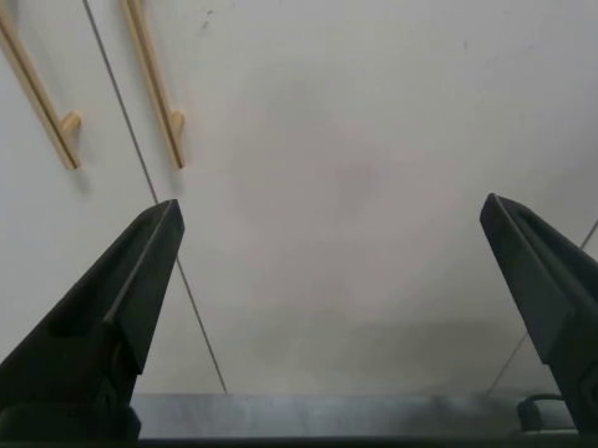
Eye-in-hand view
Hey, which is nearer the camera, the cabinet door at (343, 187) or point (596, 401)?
point (596, 401)
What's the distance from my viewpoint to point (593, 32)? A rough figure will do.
0.23 metres
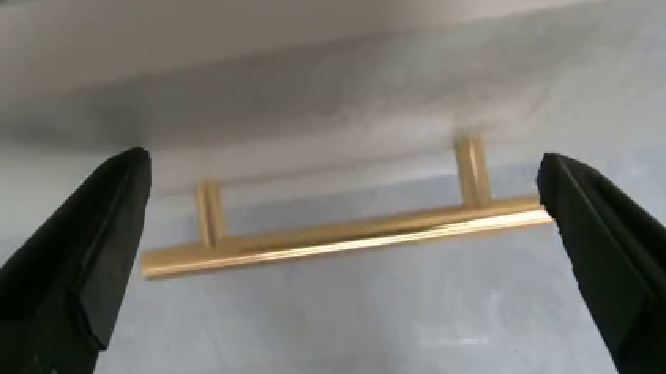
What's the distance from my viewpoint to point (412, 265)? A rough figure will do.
0.64 metres
